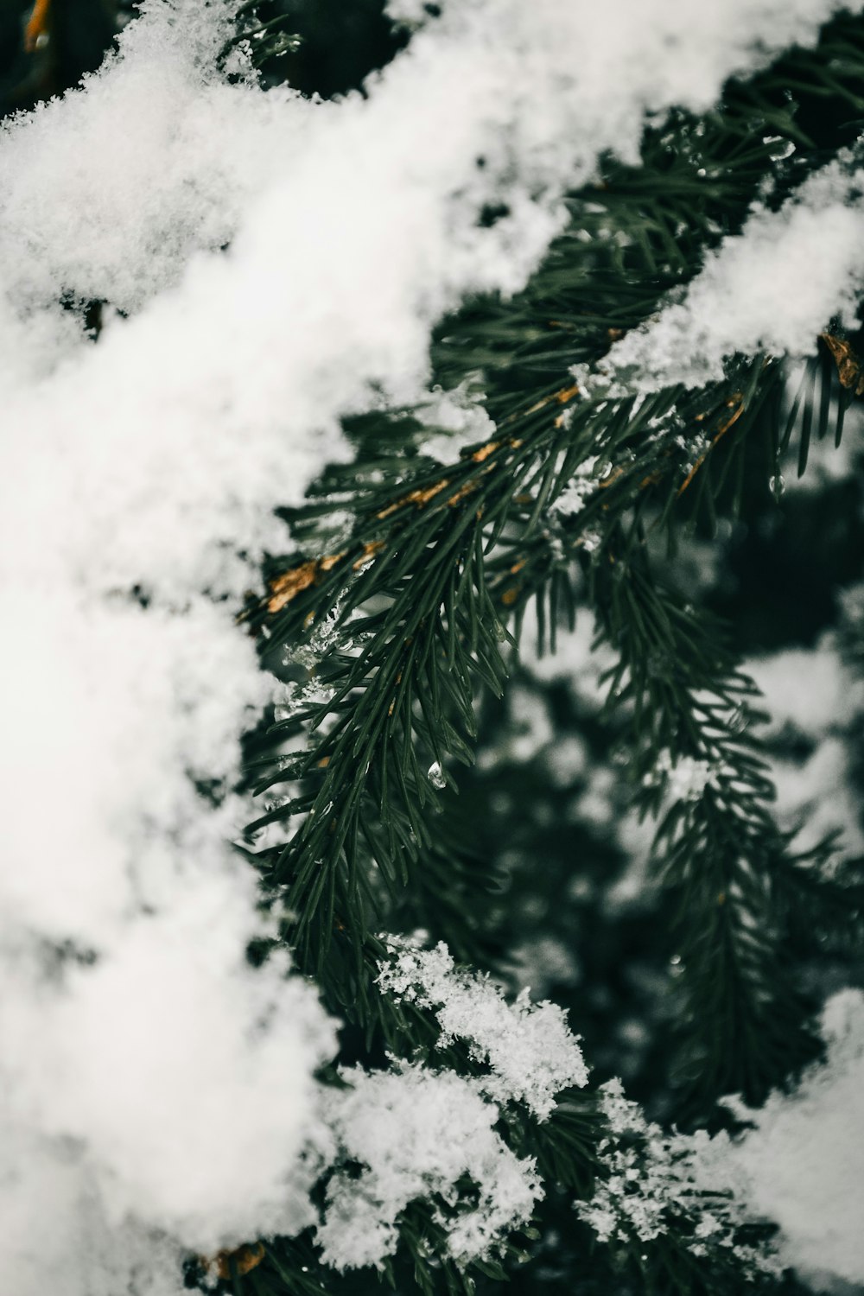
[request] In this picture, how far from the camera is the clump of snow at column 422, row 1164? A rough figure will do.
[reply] Approx. 213 millimetres.
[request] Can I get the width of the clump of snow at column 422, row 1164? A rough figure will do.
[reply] Approx. 41 millimetres.
